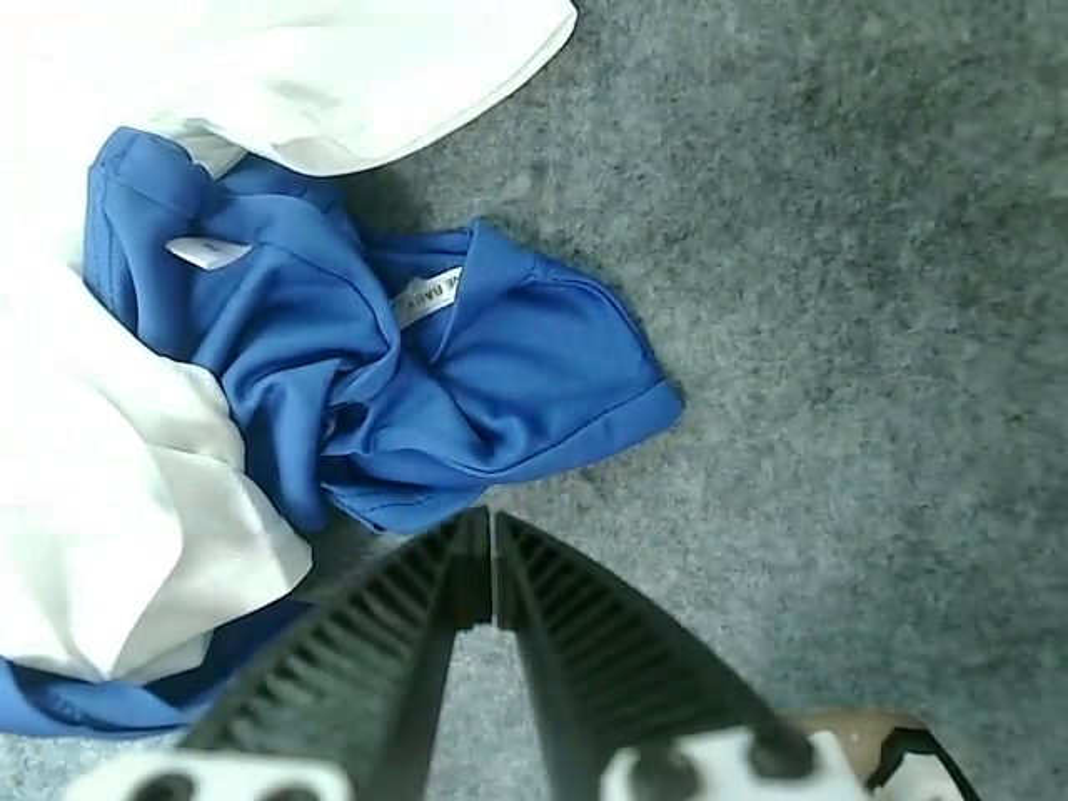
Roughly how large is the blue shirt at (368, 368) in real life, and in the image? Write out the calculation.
True size ≈ 15.3 cm
Endpoints: (91, 291), (633, 443)
Apparent size = √((633 − 91)² + (443 − 291)²) = 563 px
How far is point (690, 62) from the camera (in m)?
0.22
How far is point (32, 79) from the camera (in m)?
0.22
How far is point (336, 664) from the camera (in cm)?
9.2
